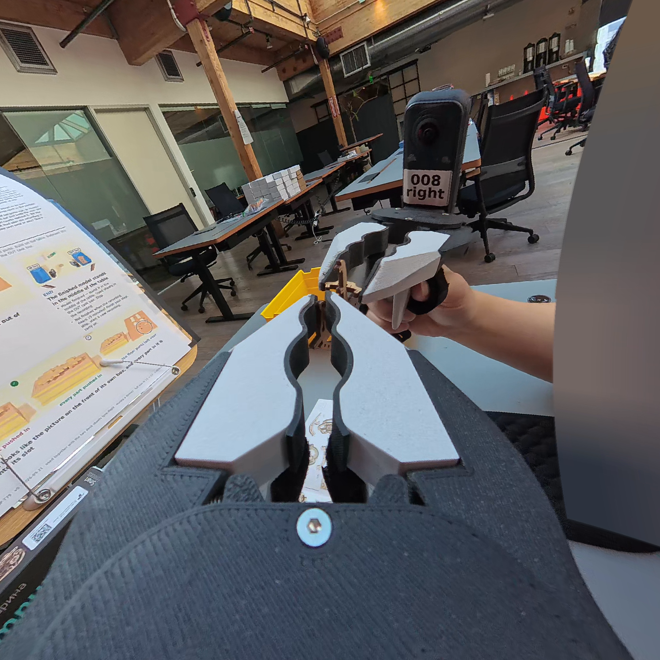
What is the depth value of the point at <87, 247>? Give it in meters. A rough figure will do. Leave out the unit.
0.41
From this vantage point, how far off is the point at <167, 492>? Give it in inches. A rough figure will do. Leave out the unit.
2
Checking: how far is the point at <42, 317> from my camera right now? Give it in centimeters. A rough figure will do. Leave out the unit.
36
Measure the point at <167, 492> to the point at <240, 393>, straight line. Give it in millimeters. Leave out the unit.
28
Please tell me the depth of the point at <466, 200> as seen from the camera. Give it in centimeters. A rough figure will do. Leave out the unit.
211
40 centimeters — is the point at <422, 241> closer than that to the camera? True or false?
True.
